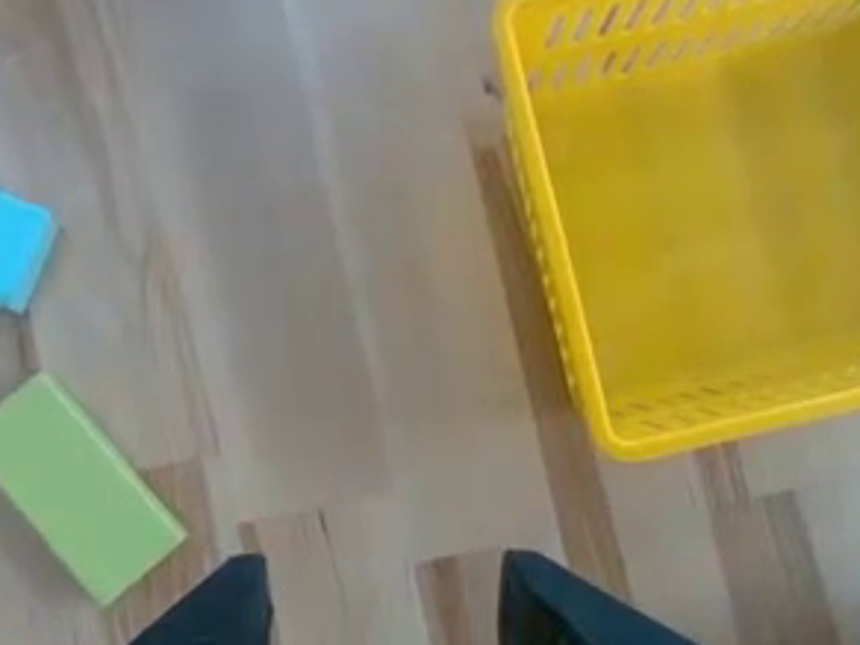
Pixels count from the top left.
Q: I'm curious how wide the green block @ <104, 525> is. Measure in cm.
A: 3.0
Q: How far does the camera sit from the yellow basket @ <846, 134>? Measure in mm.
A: 279
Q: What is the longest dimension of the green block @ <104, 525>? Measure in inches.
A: 2.4
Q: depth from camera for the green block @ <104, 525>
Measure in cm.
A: 26.0
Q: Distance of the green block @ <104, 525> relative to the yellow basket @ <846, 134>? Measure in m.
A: 0.242
